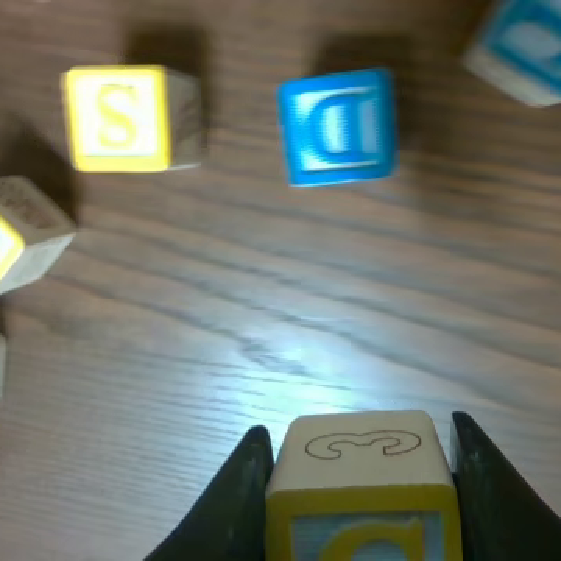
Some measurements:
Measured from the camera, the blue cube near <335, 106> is 6 inches away.
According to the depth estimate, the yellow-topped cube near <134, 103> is 6 inches from the camera.
